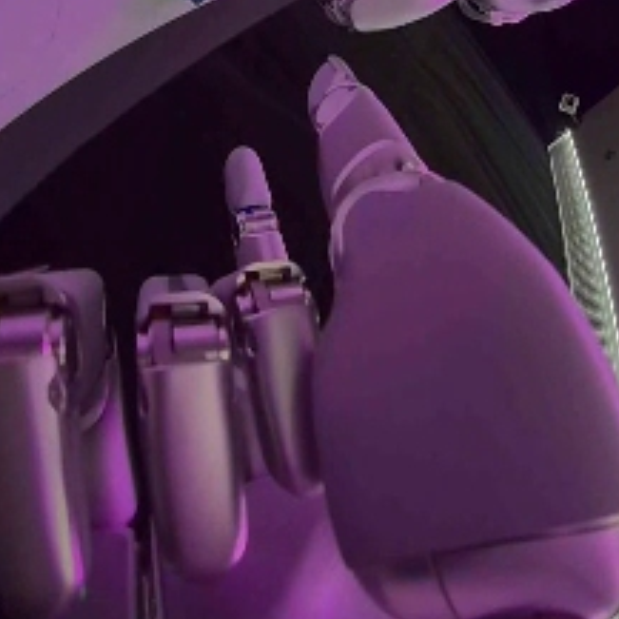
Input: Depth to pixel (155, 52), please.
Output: 31.3 cm
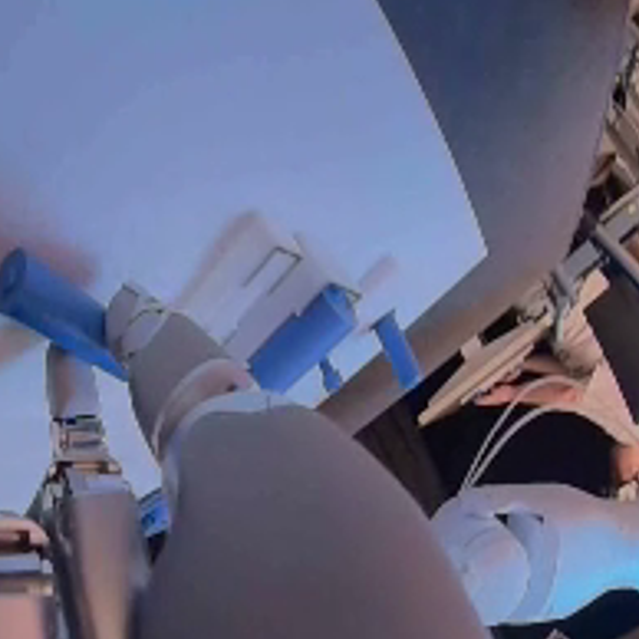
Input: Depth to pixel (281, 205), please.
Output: 16.3 cm
